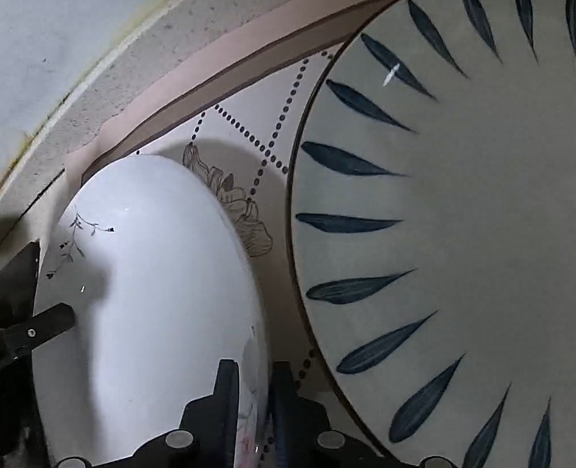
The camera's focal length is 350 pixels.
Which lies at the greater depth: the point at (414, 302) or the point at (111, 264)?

point at (111, 264)

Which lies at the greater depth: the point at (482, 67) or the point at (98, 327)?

point at (98, 327)

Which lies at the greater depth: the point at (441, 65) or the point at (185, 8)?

point at (185, 8)

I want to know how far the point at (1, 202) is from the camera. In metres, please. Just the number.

0.313

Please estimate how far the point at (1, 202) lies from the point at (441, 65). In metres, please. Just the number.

0.438

